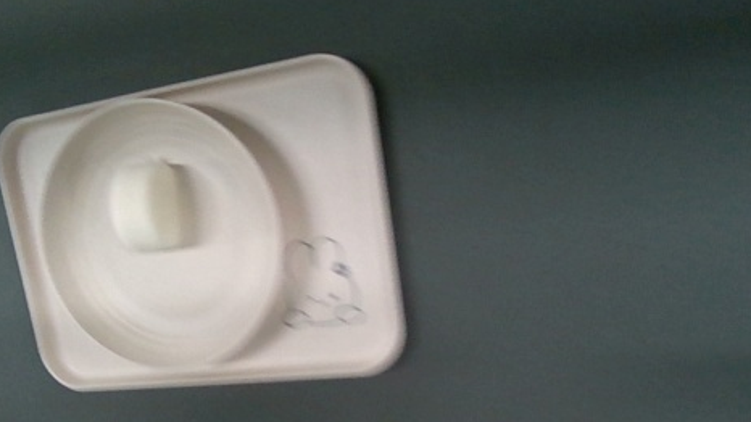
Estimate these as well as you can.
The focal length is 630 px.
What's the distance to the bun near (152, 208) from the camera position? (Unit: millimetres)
The bun near (152, 208) has a depth from the camera of 459 mm.

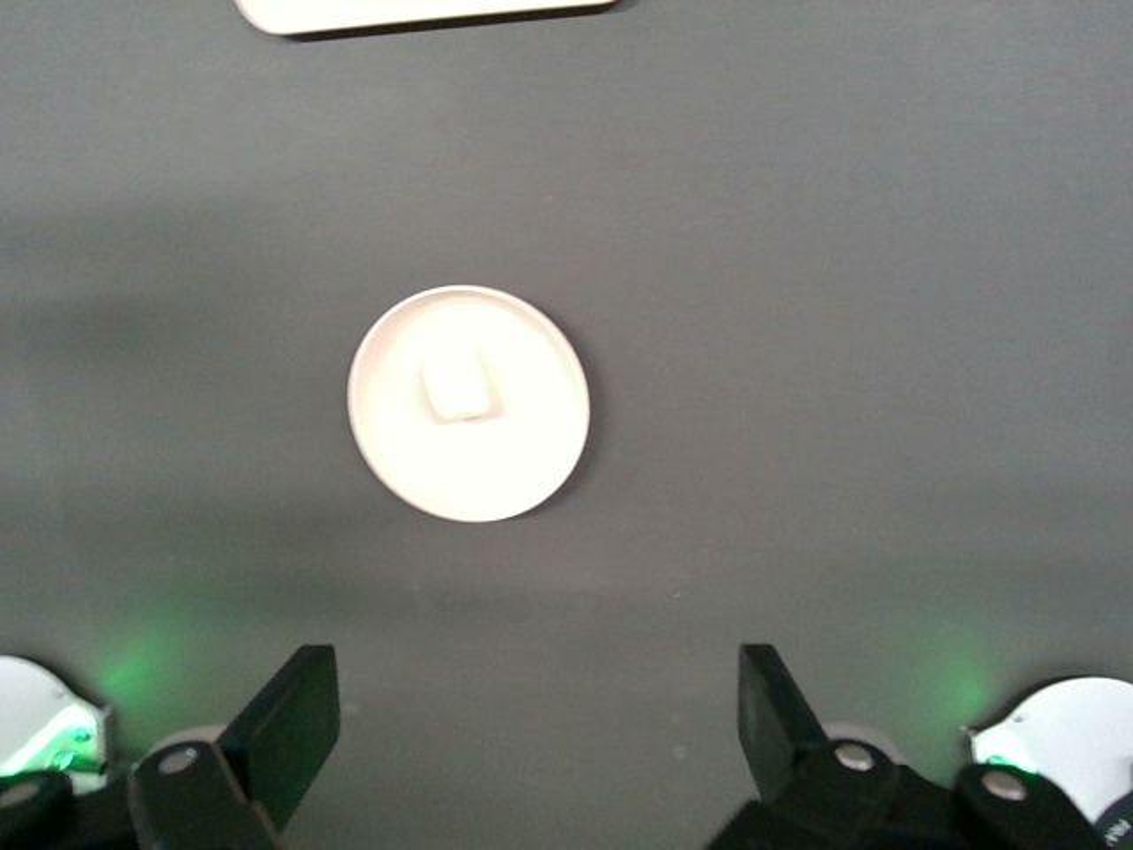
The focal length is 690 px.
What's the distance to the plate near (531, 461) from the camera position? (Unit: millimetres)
The plate near (531, 461) has a depth from the camera of 570 mm.

